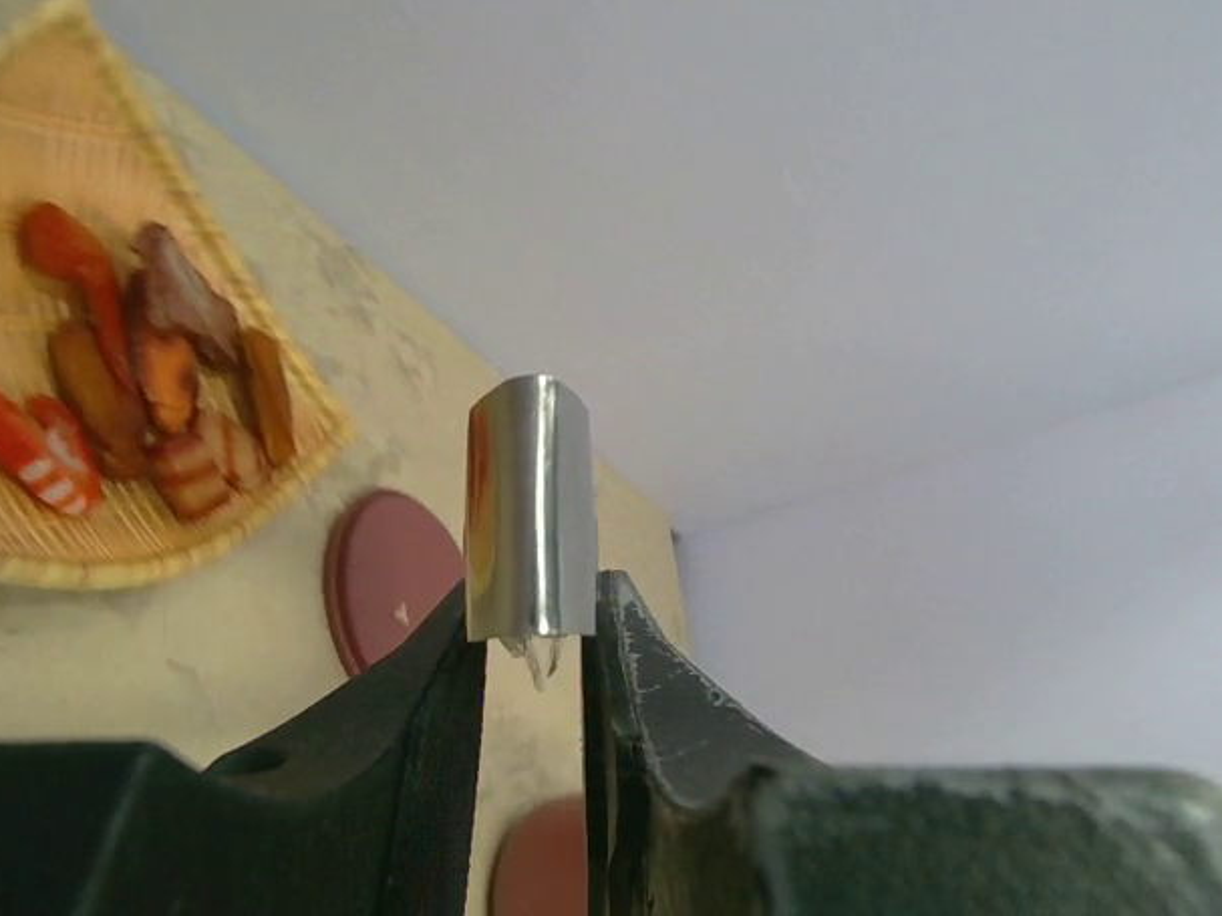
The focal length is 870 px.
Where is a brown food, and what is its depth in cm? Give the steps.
Location: (103, 403)
Edges: (60, 328), (144, 475)
Size in the image = sqrt((144 - 60)**2 + (475 - 328)**2) = 169 px
Real size ~ 6.7 cm
Depth = focal length * real size / size in the image = 870 * 6.7 / 169 = 34.5 cm
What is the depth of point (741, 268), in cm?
68.6
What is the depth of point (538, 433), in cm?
11.8
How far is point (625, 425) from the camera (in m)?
0.87
